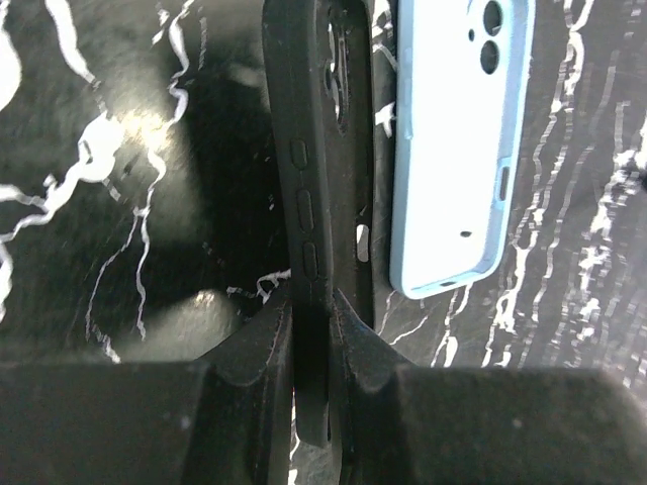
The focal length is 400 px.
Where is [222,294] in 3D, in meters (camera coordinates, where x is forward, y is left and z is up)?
(0.161, 0.038, -0.020)

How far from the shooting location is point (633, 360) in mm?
440

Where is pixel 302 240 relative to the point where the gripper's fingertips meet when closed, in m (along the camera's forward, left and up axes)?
(-0.052, 0.001, 0.019)

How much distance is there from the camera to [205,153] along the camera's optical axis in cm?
14.2

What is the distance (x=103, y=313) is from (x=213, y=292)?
0.130 feet

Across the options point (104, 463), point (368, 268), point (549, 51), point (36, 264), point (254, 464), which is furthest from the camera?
point (549, 51)

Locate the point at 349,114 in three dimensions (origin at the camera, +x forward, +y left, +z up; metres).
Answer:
(0.150, -0.013, 0.050)

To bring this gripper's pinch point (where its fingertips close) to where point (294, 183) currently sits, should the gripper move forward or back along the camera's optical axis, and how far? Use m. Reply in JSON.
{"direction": "back", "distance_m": 0.060}

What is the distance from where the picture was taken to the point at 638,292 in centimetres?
39.3

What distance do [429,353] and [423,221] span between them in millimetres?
89

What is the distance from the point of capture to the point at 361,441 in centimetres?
5.9

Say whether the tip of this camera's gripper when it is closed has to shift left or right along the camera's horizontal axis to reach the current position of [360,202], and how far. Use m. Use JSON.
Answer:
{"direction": "right", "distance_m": 0.021}

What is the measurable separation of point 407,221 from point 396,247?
0.55 inches

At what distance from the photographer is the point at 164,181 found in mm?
137

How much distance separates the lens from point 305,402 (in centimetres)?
11.8

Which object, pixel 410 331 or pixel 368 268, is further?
pixel 410 331

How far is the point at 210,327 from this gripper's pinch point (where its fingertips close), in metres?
0.046

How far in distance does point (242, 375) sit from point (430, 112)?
15.7 centimetres

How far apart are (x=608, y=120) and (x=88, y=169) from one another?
0.321 meters

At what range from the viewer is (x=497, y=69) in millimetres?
199

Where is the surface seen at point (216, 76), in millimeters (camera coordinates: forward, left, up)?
(136, 34, 59)

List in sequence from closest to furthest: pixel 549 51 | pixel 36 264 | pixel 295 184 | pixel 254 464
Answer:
pixel 254 464
pixel 295 184
pixel 36 264
pixel 549 51

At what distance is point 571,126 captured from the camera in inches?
9.99

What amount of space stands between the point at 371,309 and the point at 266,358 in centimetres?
12.7

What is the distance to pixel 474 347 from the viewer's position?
0.267 m

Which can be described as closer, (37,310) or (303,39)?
(303,39)
